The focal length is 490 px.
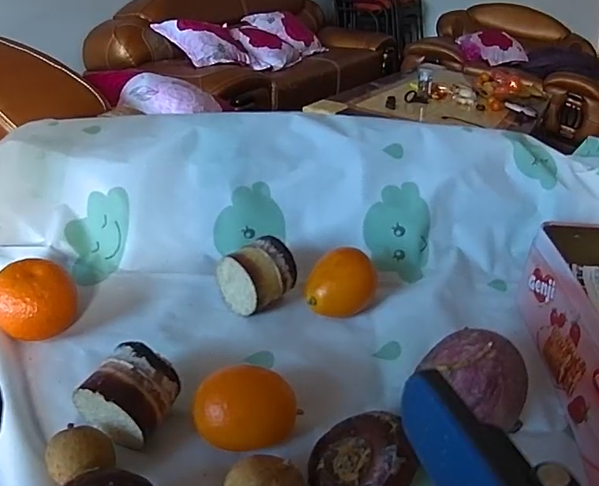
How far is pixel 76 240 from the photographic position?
27.9 centimetres

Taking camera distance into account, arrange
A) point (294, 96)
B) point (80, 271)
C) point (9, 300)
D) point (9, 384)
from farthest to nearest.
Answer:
point (294, 96), point (80, 271), point (9, 300), point (9, 384)

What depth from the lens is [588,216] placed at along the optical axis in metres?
0.296

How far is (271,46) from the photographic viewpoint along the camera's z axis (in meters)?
2.563

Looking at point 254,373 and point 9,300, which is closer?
point 254,373

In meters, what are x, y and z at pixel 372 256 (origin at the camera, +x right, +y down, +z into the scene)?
(0.045, 0.008, 0.293)

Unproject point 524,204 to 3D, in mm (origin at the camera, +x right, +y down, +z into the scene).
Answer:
(156, -25, 305)

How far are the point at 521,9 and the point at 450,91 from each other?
2.179m

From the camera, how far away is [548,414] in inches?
7.81

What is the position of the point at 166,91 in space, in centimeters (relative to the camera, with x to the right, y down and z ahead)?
(-35.9, -42.6, 126.3)

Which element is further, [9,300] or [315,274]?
[315,274]

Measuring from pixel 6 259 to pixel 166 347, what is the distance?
0.123 metres

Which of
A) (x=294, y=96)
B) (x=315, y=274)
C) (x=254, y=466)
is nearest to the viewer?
(x=254, y=466)

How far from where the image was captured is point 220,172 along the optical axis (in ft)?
0.991

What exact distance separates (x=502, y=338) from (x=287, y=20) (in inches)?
125.43

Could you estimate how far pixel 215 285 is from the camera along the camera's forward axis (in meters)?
0.271

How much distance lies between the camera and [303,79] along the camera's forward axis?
8.108ft

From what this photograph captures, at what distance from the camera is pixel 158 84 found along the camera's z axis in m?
1.279

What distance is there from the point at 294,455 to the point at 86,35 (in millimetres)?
2689

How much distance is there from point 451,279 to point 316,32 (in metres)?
3.515

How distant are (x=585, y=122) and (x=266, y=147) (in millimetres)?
3303

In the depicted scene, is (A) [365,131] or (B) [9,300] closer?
(B) [9,300]

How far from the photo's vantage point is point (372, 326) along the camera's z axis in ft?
0.812
